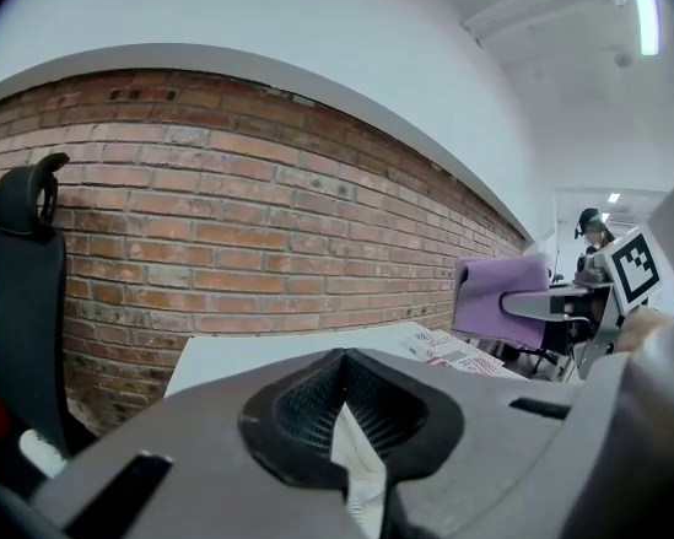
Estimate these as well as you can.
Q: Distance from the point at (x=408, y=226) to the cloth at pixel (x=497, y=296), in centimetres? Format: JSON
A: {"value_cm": 54.3}
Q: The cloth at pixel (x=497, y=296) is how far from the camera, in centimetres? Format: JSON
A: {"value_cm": 18.5}
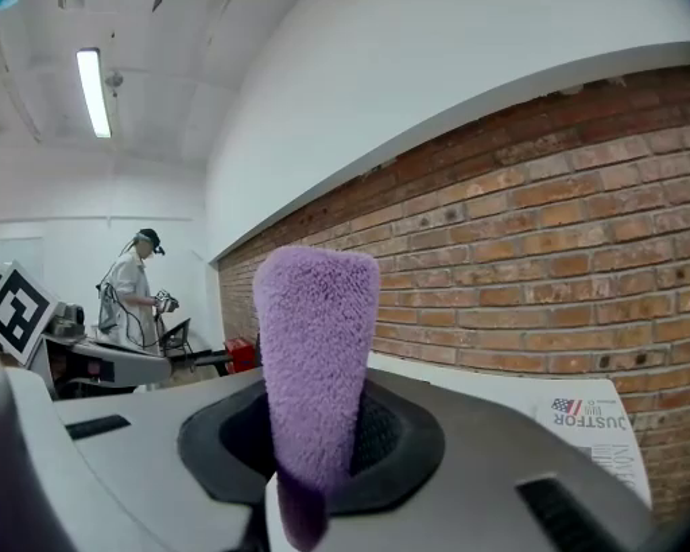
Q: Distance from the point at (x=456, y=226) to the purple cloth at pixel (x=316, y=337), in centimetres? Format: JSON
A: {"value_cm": 61.1}
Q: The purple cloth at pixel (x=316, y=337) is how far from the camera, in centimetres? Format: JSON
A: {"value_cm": 6.1}
